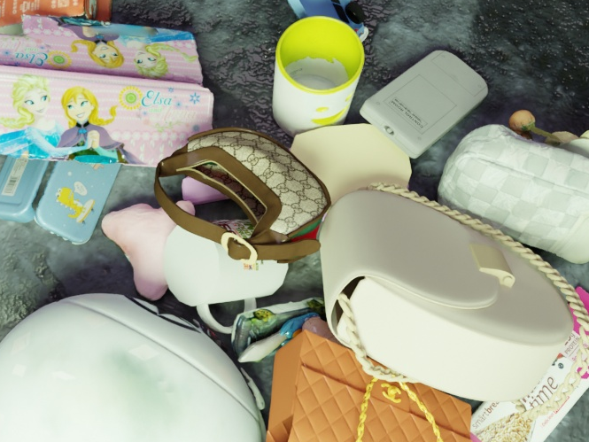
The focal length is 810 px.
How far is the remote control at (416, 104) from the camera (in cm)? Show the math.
Edge pixels: (385, 135), (466, 63)
Real span across the line of sight ≈ 10.9 cm
Span in the image = √((466 − 385)² + (135 − 63)²) = 108 px
Distance from the camera = focal length × real span ÷ span in the image = 810 × 10.9 ÷ 108 = 81.8 cm
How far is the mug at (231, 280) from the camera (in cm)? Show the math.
Edge pixels: (164, 245), (282, 284)
Real span across the line of sight ≈ 11.5 cm
Span in the image = √((282 − 164)² + (284 − 245)²) = 124 px
Distance from the camera = focal length × real span ÷ span in the image = 810 × 11.5 ÷ 124 = 75.1 cm
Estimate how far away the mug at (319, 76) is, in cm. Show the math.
Edge pixels: (313, 16), (313, 129)
Real span across the line of sight ≈ 11.2 cm
Span in the image = 129 − 16 = 113 px
Distance from the camera = focal length × real span ÷ span in the image = 810 × 11.2 ÷ 113 = 80.3 cm
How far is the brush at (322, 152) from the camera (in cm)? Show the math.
Edge pixels: (182, 199), (407, 154)
Real span across the line of sight ≈ 22.9 cm
Span in the image = √((407 − 182)² + (199 − 154)²) = 229 px
Distance from the camera = focal length × real span ÷ span in the image = 810 × 22.9 ÷ 229 = 81.0 cm
